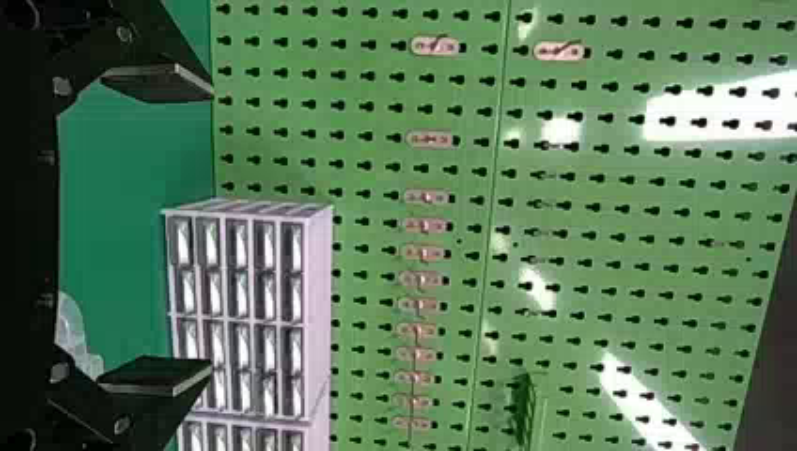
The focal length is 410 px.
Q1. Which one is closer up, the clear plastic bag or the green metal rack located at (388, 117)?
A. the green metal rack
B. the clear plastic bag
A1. B

